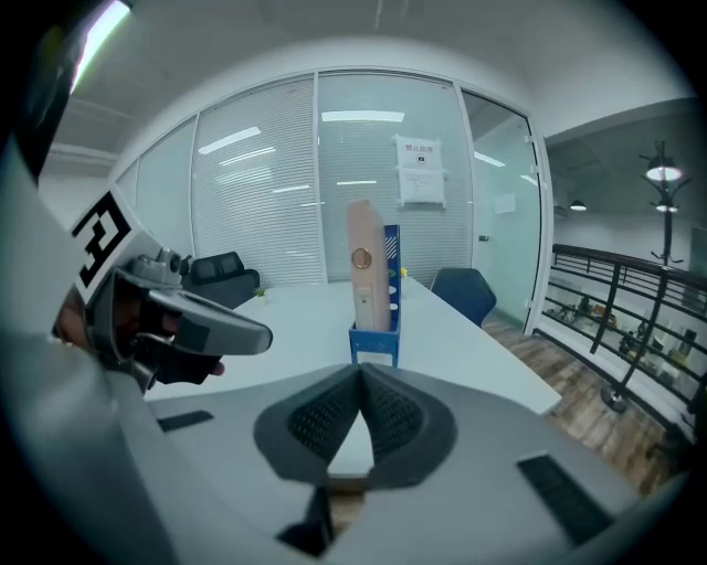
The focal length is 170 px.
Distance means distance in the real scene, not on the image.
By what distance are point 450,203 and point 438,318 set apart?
91.4 centimetres

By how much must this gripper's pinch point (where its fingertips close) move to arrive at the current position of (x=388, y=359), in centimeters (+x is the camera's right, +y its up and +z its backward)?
(5.9, -8.2, -16.3)

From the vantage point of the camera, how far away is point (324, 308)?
0.717 meters

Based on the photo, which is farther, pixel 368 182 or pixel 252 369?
pixel 368 182

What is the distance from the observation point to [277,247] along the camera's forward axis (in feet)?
3.517

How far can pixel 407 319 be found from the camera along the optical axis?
56.5 centimetres

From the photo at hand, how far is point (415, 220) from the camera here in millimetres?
1067

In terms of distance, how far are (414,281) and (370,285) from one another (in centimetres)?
84.1

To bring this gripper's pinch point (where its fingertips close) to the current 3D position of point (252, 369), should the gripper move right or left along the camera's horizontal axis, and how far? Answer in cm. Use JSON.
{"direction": "left", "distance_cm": 25.9}

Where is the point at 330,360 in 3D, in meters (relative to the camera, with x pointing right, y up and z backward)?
(-0.068, -0.199, -0.392)

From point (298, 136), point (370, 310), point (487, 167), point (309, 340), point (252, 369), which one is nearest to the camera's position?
point (370, 310)

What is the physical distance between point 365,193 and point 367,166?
19.4 centimetres

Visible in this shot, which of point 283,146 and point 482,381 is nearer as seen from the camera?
point 482,381

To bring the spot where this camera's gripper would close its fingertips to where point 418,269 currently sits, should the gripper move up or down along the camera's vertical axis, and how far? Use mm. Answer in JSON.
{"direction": "up", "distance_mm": 133}

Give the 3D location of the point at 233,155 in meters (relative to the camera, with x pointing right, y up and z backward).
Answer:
(-0.933, 0.947, -0.899)

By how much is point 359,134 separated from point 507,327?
2.438 m

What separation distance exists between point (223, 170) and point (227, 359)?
135.8 cm

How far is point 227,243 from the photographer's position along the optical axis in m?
1.052

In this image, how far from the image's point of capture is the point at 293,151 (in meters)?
0.922

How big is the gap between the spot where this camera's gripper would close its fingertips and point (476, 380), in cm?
33.8

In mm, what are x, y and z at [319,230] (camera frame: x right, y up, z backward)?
(-247, 331, -1043)

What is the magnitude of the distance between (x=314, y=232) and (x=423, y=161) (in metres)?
0.888

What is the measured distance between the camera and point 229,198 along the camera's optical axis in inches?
38.44

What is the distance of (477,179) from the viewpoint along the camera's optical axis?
38.16 inches

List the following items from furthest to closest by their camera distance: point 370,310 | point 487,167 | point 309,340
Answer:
point 487,167
point 309,340
point 370,310

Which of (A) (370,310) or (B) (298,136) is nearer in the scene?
(A) (370,310)

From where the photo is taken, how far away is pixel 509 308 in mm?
1630
